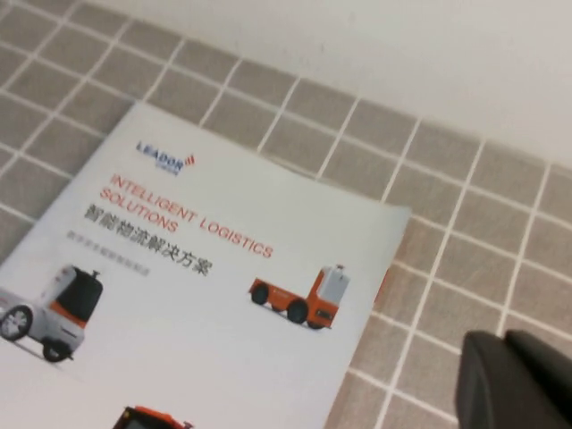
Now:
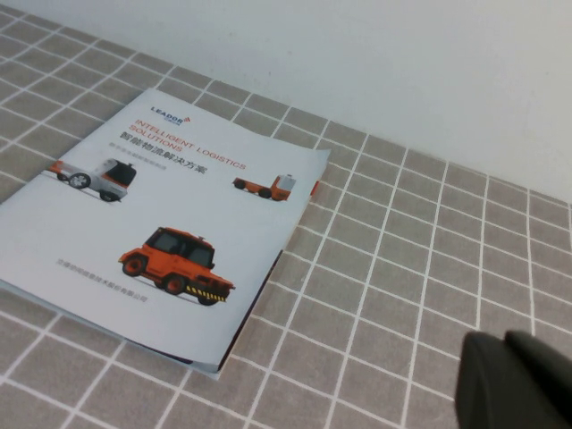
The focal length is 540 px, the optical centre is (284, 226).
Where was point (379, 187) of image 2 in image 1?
[492, 261]
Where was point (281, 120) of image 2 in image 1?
[339, 132]
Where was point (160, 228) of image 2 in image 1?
[128, 409]
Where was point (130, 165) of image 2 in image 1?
[94, 276]
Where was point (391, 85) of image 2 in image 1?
[525, 77]
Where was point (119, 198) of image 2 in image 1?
[71, 352]
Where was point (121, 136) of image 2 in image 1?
[87, 214]
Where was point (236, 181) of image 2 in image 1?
[255, 288]
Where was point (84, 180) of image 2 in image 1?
[23, 321]
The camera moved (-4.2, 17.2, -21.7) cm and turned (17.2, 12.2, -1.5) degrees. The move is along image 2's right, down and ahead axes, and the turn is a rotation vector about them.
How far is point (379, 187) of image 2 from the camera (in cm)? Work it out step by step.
In image 1: (492, 261)
Lens distortion: small
With the camera's turn undone = (492, 261) rotated by (-17.2, -12.2, 1.5) degrees = (374, 430)
Disparity in y = 430 − 187 = 243 px
Pixels from centre = 430 − 226 = 204 px
Depth = (focal length × move down − pixels from centre × move ahead) / disparity = (540 × 17.2 − 204 × (-21.7)) / 243 = (9288 − (-4426.8)) / 243 = 13714.8 / 243 = 56.4 cm
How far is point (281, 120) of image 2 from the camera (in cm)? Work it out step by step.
In image 1: (339, 132)
Lens distortion: small
With the camera's turn undone = (339, 132) rotated by (-17.2, -12.2, 1.5) degrees = (223, 296)
Disparity in y = 296 − 120 = 176 px
Pixels from centre = 296 − 226 = 70 px
Depth = (focal length × move down − pixels from centre × move ahead) / disparity = (540 × 17.2 − 70 × (-21.7)) / 176 = (9288 − (-1519)) / 176 = 10807 / 176 = 61.4 cm
